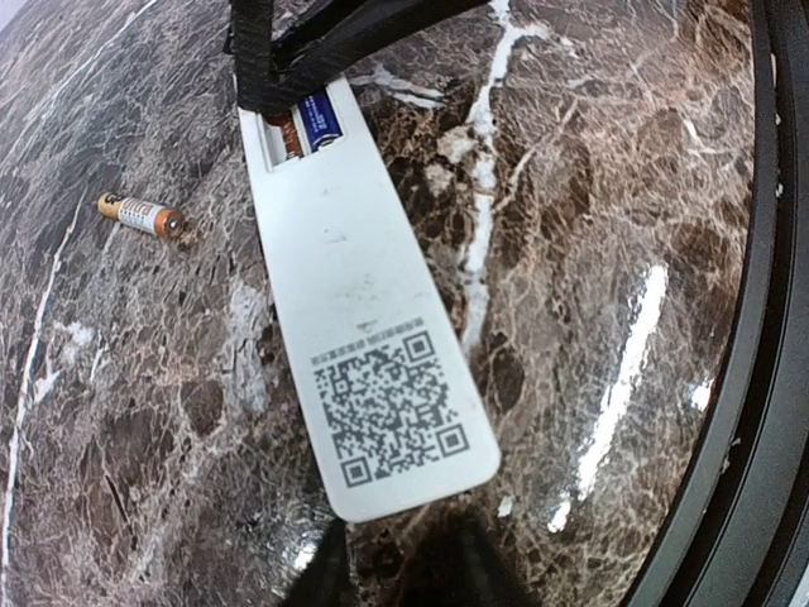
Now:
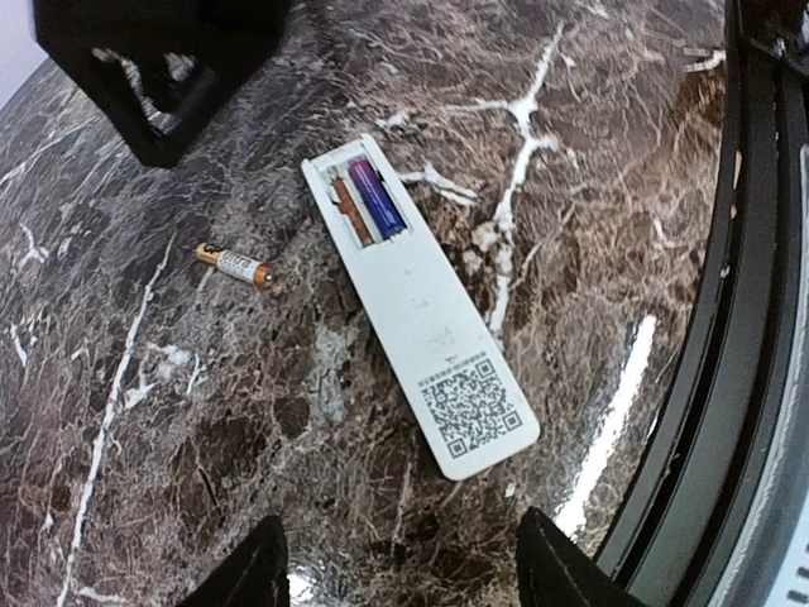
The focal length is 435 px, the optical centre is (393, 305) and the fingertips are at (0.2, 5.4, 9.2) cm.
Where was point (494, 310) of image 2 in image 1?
[473, 242]
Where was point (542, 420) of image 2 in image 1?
[551, 401]
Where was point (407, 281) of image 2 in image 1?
[324, 205]
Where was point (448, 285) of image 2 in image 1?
[379, 210]
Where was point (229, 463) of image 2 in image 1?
[136, 469]
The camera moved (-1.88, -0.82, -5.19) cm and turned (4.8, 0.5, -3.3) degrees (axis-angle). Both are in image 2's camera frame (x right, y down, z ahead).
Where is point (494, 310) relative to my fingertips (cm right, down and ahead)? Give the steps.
Match in image 1: (473, 242)
Lens distortion: small
Without the rotation = (473, 242) rotated by (-4.8, -0.5, 3.3) degrees = (471, 283)
Disparity in y = 283 - 310 = -27 px
Pixels from centre = 283 - 305 = -22 px
Depth = (focal length * move down - pixels from centre * move ahead) / disparity = (435 * (-0.82) - (-22) * (-5.19)) / (-27) = (-356.7 - 114.18) / (-27) = -470.88 / (-27) = 17.4 cm
Right of the camera = (x - centre x) * depth / focal length = (494 - 393) * 17.4 / 435 = 4.0 cm
Down from the camera = (y - centre y) * depth / focal length = (310 - 305) * 17.4 / 435 = 0.2 cm
From the fingertips = (right, down, depth) - fingertips = (4.0, 0.2, 17.4) - (0.2, 5.4, 9.2) = (3.8, -5.2, 8.2) cm
Between the fingers? no
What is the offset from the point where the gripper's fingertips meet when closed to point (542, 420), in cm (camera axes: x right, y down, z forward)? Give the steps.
Match in image 1: (551, 401)
Lens distortion: too large to triangulate
Depth: about 15.1 cm
Right of the camera: about 5.5 cm
Down from the camera: about 4.3 cm
From the fingertips = (right, down, depth) - fingertips = (5.5, 4.3, 15.1) - (0.2, 5.4, 9.2) = (5.3, -1.1, 5.9) cm
Between the fingers? no
